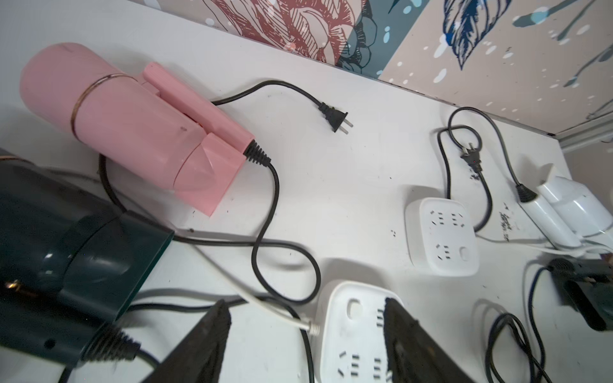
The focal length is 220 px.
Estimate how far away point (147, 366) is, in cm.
18.0
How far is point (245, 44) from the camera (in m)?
0.31
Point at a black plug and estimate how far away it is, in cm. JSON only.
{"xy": [335, 116], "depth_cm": 29.8}
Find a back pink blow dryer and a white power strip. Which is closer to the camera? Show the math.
Back pink blow dryer: at (143, 118), depth ≈ 17.3 cm
White power strip: at (441, 240), depth ≈ 28.4 cm
Comparison: 17.3 < 28.4
Answer: back pink blow dryer
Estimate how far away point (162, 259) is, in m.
0.20
